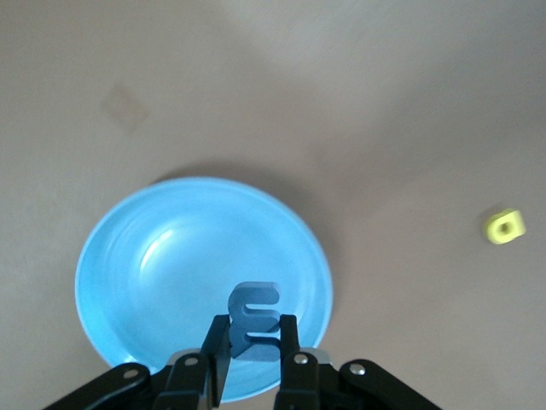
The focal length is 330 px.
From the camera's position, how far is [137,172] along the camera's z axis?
251 millimetres

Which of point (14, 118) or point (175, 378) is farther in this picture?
point (14, 118)

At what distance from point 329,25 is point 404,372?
310 millimetres

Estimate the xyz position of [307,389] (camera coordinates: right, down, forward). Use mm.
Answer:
(9, 52, 95)

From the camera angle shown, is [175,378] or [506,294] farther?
[506,294]

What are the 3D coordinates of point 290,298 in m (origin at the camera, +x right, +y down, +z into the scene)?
(0.012, 0.075, 0.277)

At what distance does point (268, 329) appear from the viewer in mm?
145

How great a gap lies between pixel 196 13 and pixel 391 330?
30.1 centimetres

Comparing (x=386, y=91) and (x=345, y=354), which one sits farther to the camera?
(x=345, y=354)

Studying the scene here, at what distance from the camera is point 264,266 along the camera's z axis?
0.887 feet

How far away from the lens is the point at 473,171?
26.0cm

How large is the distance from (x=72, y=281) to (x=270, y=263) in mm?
167

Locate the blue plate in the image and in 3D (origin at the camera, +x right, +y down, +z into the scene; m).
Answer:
(129, 273), at (-0.119, 0.053, 0.267)

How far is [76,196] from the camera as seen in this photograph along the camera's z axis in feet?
0.83

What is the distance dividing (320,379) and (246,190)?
14.6cm

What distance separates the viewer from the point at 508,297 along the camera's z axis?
295mm

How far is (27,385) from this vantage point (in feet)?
1.00

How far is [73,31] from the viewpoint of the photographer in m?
0.22
